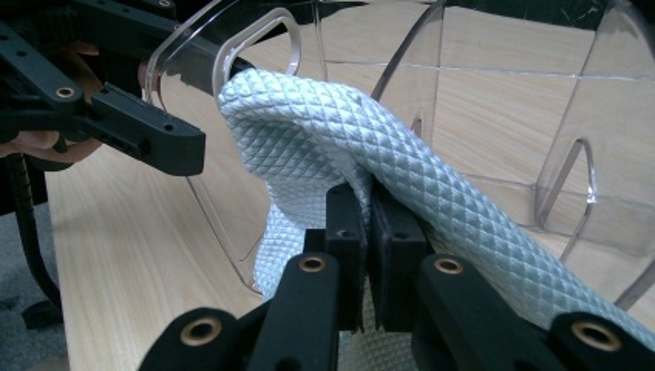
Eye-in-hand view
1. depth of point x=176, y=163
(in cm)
12.6cm.
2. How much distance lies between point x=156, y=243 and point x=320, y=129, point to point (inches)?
8.6in.
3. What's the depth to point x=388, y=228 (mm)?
75mm.
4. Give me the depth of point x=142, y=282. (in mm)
227mm.
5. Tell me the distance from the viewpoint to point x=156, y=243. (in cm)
25.1cm.
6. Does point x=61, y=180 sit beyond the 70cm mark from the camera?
No.
